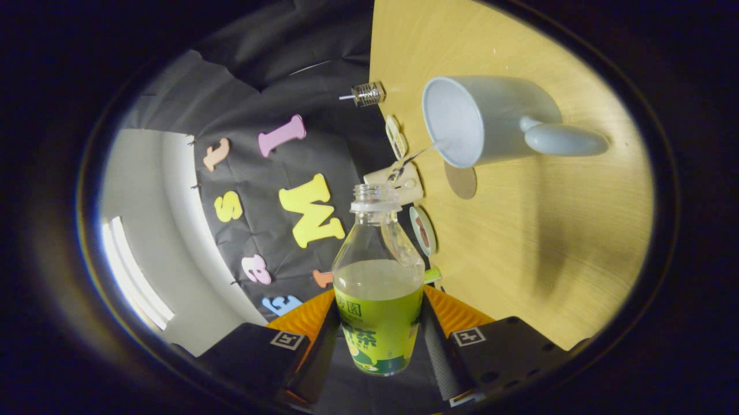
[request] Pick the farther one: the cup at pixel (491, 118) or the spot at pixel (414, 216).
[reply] the spot at pixel (414, 216)
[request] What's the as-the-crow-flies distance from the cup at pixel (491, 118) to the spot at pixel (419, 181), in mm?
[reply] 428 millimeters
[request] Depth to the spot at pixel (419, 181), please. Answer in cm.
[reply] 49.8 centimeters
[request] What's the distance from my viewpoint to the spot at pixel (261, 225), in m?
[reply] 0.929 meters
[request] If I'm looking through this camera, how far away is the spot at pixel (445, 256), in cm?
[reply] 48.8 centimeters
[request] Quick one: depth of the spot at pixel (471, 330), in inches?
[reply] 2.4 inches
